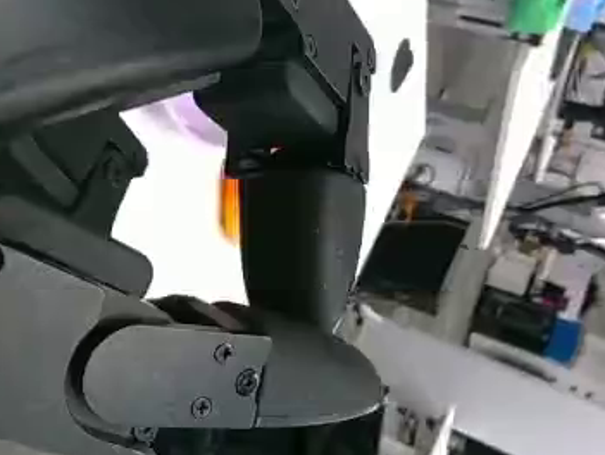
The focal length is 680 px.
Taking 100 centimetres as the threshold, is the surface at (x=519, y=223) beyond it from the camera? Yes.
Depth of the surface at (x=464, y=218) from the viewer? Give it in centimeters. Number only. 289
How far is the surface at (x=521, y=135) located from the surface at (x=519, y=223)? Give it in centimeters. Number only. 128
what depth is the surface at (x=555, y=454) at
Give it in centimeters. Number only. 322
depth of the surface at (x=545, y=364)
Give it in centimeters. Number only. 450
